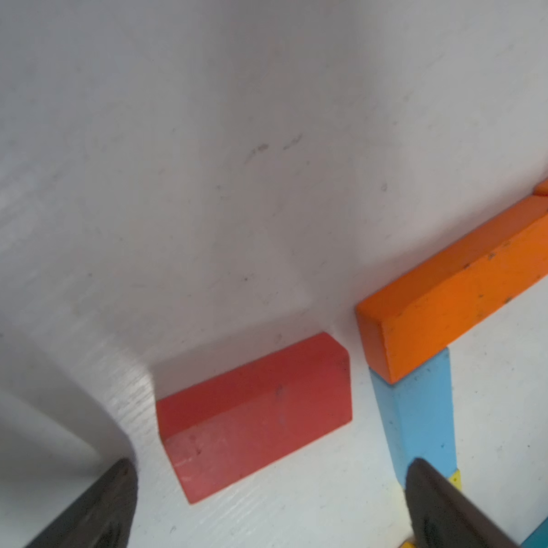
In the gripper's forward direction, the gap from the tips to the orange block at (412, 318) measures 1in.
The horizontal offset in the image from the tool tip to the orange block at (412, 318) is 2in to the right.
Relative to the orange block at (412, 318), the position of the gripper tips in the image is lower.
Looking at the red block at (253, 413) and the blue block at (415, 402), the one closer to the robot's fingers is the red block.
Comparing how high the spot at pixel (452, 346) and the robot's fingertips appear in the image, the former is higher.
